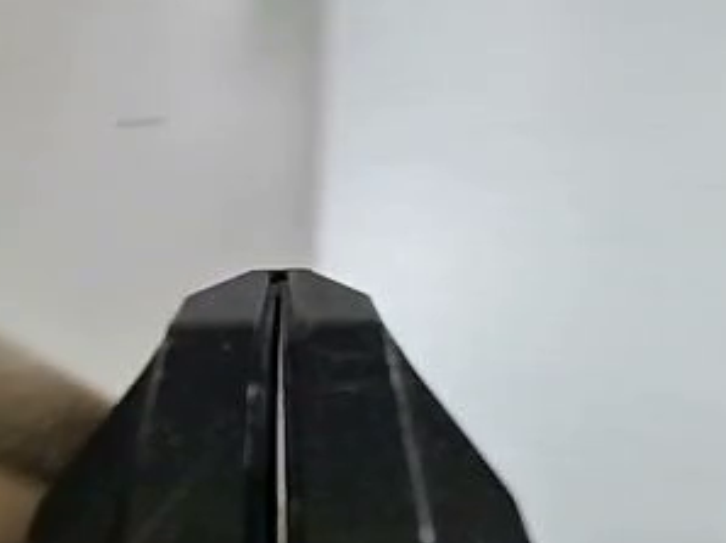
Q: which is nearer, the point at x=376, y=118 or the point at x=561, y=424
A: point at x=561, y=424
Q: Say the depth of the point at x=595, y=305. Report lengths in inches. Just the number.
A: 4.1
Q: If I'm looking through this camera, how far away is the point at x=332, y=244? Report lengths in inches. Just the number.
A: 4.5
